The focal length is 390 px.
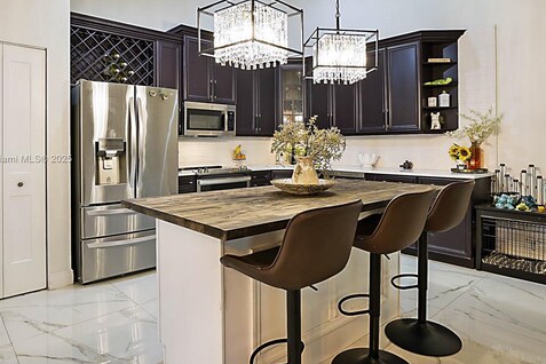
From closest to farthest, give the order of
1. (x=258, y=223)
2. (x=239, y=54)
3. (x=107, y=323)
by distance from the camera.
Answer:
(x=258, y=223), (x=239, y=54), (x=107, y=323)

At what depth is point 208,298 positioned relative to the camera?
1921mm

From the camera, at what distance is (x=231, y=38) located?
90.1 inches

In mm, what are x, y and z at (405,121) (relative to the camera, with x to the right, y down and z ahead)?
(1588, -720, 4557)

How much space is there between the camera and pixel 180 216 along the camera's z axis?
5.80ft

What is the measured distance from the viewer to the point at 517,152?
3987 mm

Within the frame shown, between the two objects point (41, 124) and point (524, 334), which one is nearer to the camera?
point (524, 334)

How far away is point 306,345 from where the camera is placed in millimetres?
2212

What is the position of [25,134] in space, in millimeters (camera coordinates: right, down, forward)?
(-2099, -411, 3416)

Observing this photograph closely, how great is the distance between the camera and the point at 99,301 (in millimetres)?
3299

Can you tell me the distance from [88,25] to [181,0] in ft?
5.18

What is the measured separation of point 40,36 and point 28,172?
1.19 metres

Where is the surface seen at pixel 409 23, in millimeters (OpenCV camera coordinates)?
(1741, -2025, 4798)

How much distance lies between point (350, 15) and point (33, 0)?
389 cm

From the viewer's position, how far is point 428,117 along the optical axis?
4555 mm

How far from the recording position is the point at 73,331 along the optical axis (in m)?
2.77

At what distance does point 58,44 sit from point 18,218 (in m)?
1.56

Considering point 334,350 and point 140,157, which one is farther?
point 140,157

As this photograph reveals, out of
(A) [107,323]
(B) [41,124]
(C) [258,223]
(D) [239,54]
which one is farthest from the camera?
(B) [41,124]

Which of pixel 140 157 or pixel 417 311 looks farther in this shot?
pixel 140 157

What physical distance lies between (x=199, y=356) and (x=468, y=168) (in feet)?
11.5

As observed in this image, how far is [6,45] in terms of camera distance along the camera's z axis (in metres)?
3.27

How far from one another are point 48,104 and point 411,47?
12.5 feet
